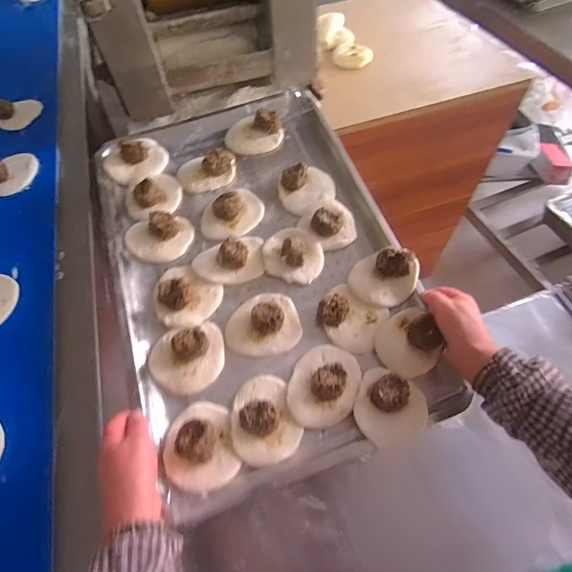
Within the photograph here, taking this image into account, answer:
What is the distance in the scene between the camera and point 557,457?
0.330m

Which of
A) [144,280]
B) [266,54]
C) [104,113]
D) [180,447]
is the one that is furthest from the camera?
[104,113]

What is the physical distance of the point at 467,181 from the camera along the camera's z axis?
1.042m

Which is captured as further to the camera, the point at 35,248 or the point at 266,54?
the point at 266,54

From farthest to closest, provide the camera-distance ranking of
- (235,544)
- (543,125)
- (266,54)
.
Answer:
(543,125), (266,54), (235,544)

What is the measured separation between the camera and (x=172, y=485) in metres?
0.372

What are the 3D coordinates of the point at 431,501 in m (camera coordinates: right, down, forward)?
(0.172, 0.256, 0.431)

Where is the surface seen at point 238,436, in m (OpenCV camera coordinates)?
(-0.052, 0.165, 0.399)

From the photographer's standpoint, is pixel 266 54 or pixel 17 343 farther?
pixel 266 54

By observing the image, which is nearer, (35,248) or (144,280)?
(144,280)

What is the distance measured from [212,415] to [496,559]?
0.354m

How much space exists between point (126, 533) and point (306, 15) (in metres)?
0.787

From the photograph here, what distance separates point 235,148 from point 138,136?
175 mm

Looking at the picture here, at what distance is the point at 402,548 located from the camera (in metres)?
0.413

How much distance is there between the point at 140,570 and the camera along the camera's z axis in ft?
0.898

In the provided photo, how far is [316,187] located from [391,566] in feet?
1.653

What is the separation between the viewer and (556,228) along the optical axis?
1.324 m

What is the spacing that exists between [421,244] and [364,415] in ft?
3.116

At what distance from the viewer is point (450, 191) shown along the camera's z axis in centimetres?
107.9

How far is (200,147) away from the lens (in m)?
0.635

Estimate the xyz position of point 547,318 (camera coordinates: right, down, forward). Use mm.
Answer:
(387, 48, 539)

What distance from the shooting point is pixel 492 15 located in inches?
38.97

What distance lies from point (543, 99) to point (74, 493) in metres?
1.957
